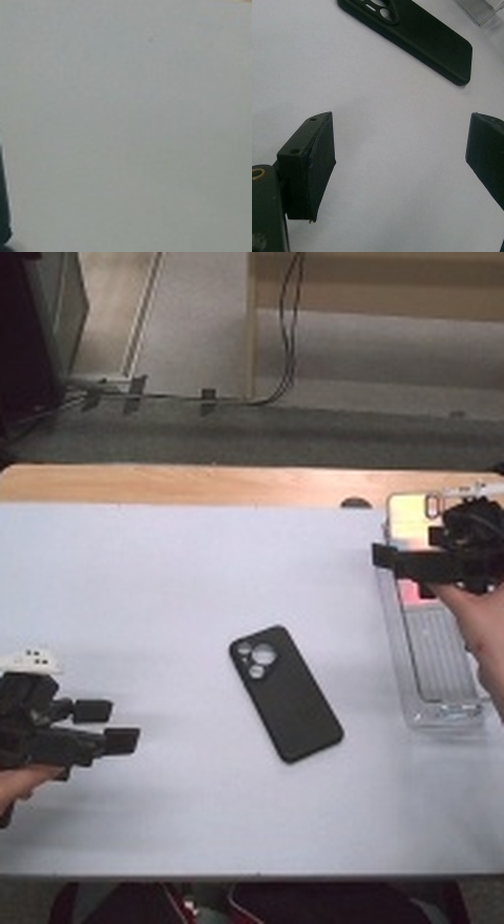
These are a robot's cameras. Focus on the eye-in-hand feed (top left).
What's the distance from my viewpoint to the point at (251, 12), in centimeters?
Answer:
31.6
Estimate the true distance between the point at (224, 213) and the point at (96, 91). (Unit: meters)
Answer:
0.119
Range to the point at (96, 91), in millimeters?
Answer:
311
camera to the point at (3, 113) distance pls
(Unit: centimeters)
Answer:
32.1
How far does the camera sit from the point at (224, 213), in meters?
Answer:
0.240
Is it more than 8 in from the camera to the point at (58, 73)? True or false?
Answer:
True.
